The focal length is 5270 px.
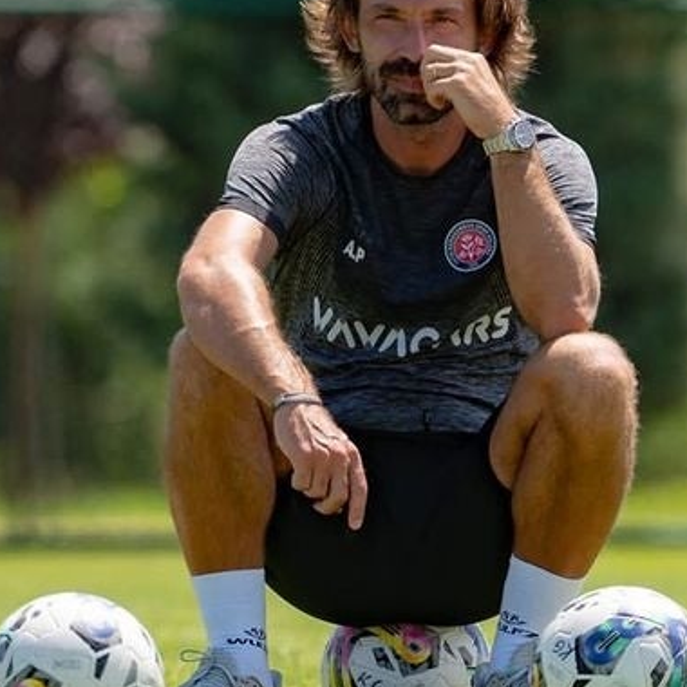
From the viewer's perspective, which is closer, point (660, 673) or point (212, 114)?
point (660, 673)

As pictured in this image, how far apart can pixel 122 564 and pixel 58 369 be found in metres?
9.56

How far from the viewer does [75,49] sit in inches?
1660

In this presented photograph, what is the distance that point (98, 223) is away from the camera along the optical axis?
37335 millimetres

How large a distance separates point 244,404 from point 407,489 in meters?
0.49

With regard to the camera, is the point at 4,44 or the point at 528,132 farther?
the point at 4,44

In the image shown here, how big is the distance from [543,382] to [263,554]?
2.73 feet

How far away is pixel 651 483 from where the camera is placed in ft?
102

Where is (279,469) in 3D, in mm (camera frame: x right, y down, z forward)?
(-148, 289, 12119)

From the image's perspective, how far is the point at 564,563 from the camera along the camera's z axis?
11964 millimetres

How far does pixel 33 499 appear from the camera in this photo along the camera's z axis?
107 feet

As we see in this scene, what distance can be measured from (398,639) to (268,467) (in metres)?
0.49

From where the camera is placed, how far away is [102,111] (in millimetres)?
44512

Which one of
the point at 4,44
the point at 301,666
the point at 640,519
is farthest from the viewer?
the point at 4,44

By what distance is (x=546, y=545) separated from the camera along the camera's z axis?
39.3 ft

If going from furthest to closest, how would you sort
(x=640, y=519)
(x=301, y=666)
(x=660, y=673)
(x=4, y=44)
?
(x=4, y=44), (x=640, y=519), (x=301, y=666), (x=660, y=673)

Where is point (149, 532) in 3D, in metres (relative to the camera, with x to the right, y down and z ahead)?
(-1.09, 1.06, 29.71)

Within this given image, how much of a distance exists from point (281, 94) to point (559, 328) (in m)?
20.9

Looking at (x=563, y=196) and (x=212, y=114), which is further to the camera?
(x=212, y=114)

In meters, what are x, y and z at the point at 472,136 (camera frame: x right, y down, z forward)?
(0.31, -0.50, 12.65)

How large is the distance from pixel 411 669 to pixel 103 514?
19.6 metres

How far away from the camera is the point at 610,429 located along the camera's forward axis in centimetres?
1177

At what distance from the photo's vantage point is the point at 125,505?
32669mm
